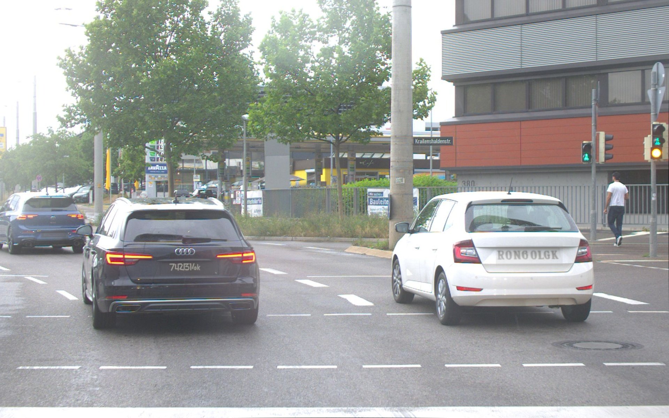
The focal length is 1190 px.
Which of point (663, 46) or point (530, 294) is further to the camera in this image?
point (663, 46)

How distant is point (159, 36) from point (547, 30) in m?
15.9

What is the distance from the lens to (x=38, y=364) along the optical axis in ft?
34.5

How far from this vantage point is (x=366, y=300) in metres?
16.0

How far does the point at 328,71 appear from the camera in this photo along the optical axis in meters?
36.5

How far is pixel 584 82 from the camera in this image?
48.0 m

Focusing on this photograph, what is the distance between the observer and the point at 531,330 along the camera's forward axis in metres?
12.6

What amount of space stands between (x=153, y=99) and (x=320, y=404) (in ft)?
117

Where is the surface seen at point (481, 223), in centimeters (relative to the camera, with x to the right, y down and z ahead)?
(157, 20, 1257)

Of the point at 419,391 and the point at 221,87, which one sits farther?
the point at 221,87

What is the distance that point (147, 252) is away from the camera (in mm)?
11704

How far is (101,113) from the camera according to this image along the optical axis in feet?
158

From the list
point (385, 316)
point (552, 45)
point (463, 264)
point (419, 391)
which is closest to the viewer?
point (419, 391)

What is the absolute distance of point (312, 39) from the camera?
38.2 m

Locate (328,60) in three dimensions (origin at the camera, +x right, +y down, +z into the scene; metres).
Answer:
(-0.11, -4.59, 38.07)

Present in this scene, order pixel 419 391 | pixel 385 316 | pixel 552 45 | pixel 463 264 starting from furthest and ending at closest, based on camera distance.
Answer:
1. pixel 552 45
2. pixel 385 316
3. pixel 463 264
4. pixel 419 391

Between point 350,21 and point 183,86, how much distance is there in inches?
321

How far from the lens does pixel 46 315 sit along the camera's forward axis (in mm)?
14465

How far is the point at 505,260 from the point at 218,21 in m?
34.6

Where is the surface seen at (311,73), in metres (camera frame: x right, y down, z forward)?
(-0.63, -3.97, 36.27)

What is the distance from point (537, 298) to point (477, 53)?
39964mm

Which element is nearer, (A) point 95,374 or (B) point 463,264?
(A) point 95,374

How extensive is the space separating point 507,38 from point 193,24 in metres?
13.4
